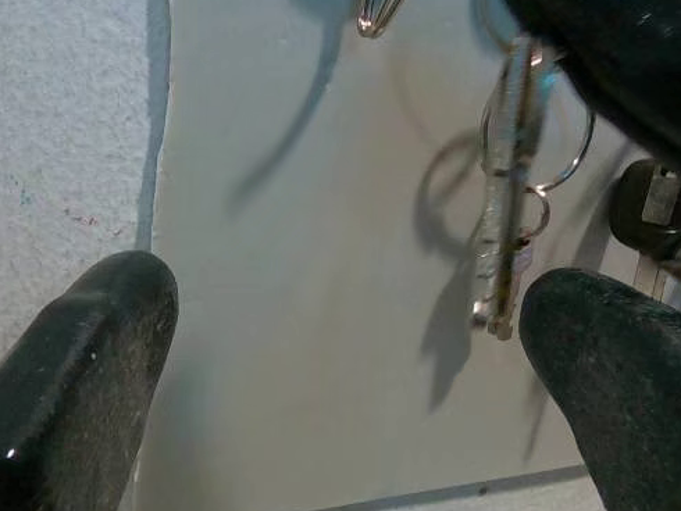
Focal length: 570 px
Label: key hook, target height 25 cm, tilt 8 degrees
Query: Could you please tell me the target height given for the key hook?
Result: 25 cm
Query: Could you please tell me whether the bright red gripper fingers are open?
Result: The gripper fingers are black, not red; they're apart.
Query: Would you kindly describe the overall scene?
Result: Dark gripper fingers reach in from the lower corners over a pale, flat panel set against a textured white surface. On the right, slightly blurred metal keys hang from rings and cast shadows on the panel, and another key with a black head is at the edge. A bit of shiny bent metal is visible at the top.
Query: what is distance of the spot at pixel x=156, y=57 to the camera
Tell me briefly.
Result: 14.1 centimeters or so.
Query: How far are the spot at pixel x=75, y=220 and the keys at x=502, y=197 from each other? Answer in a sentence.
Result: I get 10.8 centimeters.
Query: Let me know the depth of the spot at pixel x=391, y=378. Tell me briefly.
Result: Roughly 20.5 centimeters from the viewpoint.
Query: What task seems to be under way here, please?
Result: Possibly picking up or hanging keys.
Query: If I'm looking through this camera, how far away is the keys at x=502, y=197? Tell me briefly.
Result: 11.3 centimeters or so.
